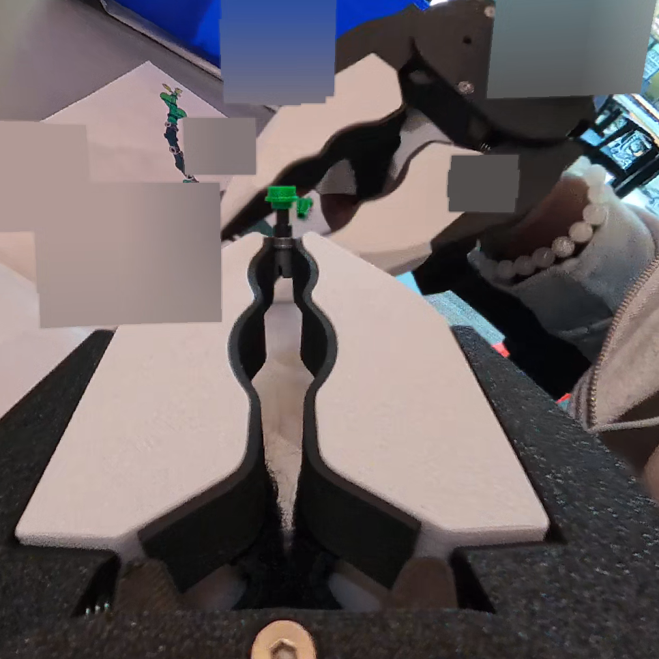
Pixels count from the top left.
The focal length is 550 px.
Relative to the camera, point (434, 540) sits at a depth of 6.7 cm.
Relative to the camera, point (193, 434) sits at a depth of 7.7 cm.
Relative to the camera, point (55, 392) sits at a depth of 8.2 cm.
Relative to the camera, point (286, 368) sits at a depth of 22.0 cm.
